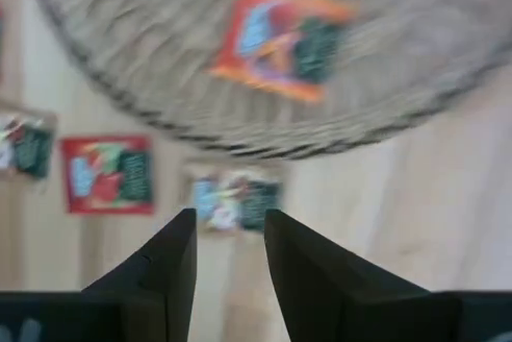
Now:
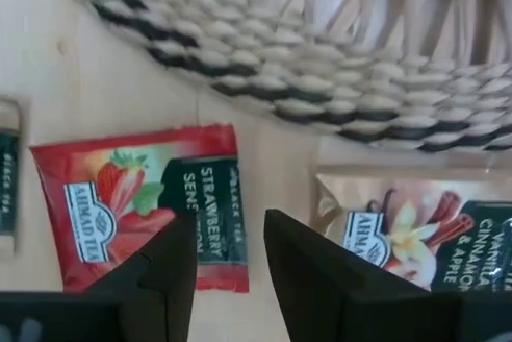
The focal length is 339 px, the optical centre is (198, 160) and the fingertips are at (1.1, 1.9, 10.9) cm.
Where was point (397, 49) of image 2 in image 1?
[218, 112]
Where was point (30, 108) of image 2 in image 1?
[59, 120]
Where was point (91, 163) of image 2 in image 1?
[85, 149]
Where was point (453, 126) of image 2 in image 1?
[240, 146]
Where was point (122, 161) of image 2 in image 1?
[99, 149]
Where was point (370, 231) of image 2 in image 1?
[209, 190]
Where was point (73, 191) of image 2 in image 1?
[76, 161]
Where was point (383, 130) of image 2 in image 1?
[212, 145]
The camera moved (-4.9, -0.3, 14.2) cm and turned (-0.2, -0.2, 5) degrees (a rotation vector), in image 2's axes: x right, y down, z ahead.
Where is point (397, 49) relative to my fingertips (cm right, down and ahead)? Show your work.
In image 1: (218, 112)
Lens distortion: small
Corrected for the turn = (218, 112) rotated by (0.2, 0.2, -5) degrees = (215, 109)
Parallax in x = 215 - 397 = -182 px
Pixels from centre = 215 - 198 = 17 px
Depth = (focal length · move right - pixels from centre · move ahead) / parallax = (339 · (-4.9) - 17 · 14.2) / (-182) = (-1661.1 - 241.4) / (-182) = -1902.5 / (-182) = 10.5 cm
Right of the camera = (x - centre x) · depth / focal length = (397 - 198) · 10.5 / 339 = 6.2 cm
Down from the camera = (y - centre y) · depth / focal length = (49 - 160) · 10.5 / 339 = -3.4 cm
Offset = (right, down, depth) - fingertips = (6.2, -3.4, 10.5) - (1.1, 1.9, 10.9) = (5.1, -5.3, -0.4) cm
Between the fingers? no
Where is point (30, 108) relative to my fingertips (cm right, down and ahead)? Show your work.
In image 1: (59, 120)
Lens distortion: small
Corrected for the turn = (59, 120) rotated by (0.2, 0.2, -5) degrees = (57, 131)
Parallax in x = 57 - 30 = 27 px
Pixels from centre = 57 - 198 = -141 px
Depth = (focal length · move right - pixels from centre · move ahead) / parallax = (339 · (-4.9) - (-141) · 14.2) / 27 = (-1661.1 - (-2002.2)) / 27 = 341.1 / 27 = 12.6 cm
Right of the camera = (x - centre x) · depth / focal length = (30 - 198) · 12.6 / 339 = -6.2 cm
Down from the camera = (y - centre y) · depth / focal length = (108 - 160) · 12.6 / 339 = -1.9 cm
Offset = (right, down, depth) - fingertips = (-6.2, -1.9, 12.6) - (1.1, 1.9, 10.9) = (-7.3, -3.8, 1.7) cm
Between the fingers? no
